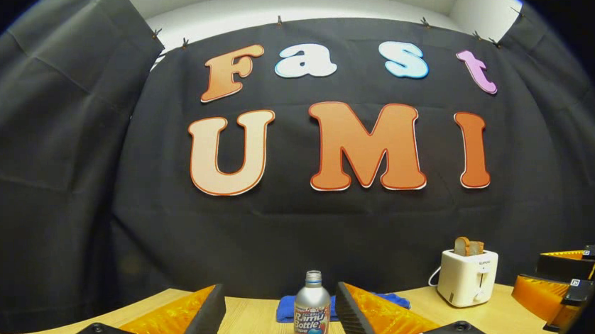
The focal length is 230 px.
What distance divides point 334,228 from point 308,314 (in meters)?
0.332

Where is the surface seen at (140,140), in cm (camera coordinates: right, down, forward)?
(-59.6, -13.7, 71.8)

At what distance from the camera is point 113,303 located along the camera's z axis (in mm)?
438

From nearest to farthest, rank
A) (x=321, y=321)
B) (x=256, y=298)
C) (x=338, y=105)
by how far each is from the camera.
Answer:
(x=321, y=321) < (x=256, y=298) < (x=338, y=105)

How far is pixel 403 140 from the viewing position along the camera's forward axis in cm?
61.8

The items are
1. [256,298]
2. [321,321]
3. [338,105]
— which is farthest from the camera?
[338,105]

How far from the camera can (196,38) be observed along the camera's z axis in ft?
3.545

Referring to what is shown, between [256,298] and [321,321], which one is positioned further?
[256,298]

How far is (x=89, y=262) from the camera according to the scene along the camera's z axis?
41.7cm

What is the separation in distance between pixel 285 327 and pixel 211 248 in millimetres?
332

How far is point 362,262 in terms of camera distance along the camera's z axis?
56.0 centimetres

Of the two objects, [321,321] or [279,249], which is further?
[279,249]

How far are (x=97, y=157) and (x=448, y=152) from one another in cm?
116.3

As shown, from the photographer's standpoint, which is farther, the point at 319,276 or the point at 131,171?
the point at 131,171

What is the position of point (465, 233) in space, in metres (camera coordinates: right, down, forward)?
(0.550, 0.217, 0.554)

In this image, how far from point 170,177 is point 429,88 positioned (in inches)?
38.06

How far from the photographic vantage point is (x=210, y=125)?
715 mm

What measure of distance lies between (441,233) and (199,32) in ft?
5.484

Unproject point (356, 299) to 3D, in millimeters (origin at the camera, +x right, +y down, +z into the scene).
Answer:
(38, 87, 110)

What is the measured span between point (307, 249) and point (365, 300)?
1.617 ft

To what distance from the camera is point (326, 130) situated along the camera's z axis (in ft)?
2.125

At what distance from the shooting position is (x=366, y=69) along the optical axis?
735 millimetres

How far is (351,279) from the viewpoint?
555 millimetres
